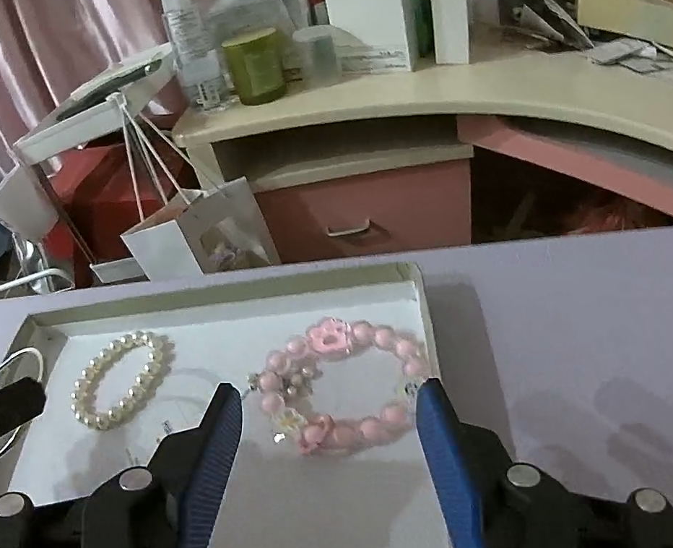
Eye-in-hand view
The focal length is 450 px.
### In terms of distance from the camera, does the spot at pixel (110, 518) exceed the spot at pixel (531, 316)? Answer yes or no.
no

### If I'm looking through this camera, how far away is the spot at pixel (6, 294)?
75.3cm

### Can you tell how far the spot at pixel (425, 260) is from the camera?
28.7cm

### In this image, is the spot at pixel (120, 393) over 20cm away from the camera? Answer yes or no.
yes

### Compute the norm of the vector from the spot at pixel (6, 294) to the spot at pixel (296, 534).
89.4cm

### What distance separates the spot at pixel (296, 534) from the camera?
17.7cm

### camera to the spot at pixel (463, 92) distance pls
51.0cm

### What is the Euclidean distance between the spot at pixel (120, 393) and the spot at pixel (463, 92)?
49.5cm

